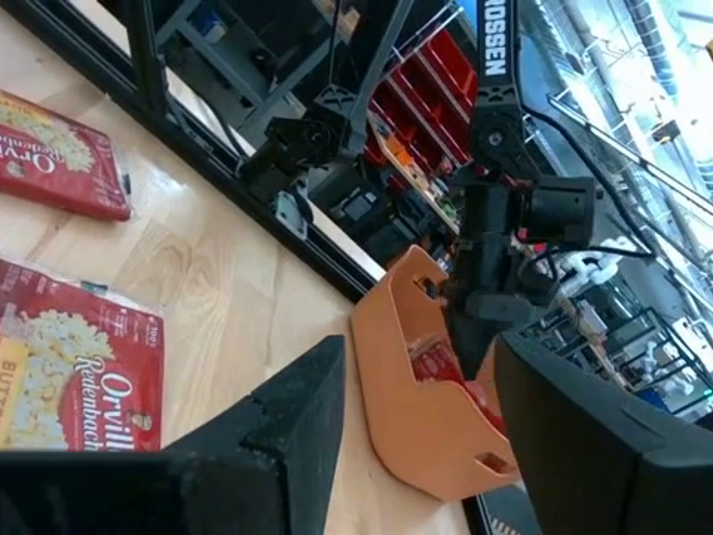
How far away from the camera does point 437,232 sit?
315.3 centimetres

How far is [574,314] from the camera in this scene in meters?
3.60

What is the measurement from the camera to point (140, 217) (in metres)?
0.40

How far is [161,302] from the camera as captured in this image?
0.36 m

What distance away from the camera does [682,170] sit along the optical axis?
4.45 metres

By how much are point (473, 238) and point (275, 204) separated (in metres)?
0.24

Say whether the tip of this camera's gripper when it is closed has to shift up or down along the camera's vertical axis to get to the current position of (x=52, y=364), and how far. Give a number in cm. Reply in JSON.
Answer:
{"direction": "down", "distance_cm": 3.1}

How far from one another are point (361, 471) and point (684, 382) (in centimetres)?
481.7

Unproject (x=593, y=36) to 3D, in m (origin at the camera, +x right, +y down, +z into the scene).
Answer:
(2.038, -1.988, 4.044)

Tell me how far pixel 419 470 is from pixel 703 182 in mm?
5225

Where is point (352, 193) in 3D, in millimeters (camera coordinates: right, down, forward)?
(-21, -439, 2882)

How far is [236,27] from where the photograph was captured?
9.630 feet

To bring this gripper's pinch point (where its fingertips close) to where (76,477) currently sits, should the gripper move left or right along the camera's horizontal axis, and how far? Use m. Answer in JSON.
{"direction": "left", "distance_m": 0.035}

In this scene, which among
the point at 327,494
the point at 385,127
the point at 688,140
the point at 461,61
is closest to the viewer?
the point at 327,494

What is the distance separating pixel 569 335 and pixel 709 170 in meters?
2.19

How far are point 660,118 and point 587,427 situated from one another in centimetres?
521.8

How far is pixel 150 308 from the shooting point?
349 millimetres

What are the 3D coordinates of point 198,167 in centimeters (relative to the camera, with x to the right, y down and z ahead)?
(-17.1, -10.9, 52.6)

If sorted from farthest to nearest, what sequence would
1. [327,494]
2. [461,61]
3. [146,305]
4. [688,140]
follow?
[688,140] > [461,61] > [146,305] > [327,494]

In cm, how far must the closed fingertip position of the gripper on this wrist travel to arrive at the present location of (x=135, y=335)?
24.6

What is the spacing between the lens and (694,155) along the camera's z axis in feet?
14.18

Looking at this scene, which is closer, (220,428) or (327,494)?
(220,428)

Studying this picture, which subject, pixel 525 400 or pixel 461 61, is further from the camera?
pixel 461 61

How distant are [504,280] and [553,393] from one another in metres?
0.42

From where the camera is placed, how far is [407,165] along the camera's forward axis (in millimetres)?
2981

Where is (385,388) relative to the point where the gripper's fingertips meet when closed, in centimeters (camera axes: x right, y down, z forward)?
(1.5, 10.4, 37.9)

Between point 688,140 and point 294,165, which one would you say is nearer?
point 294,165
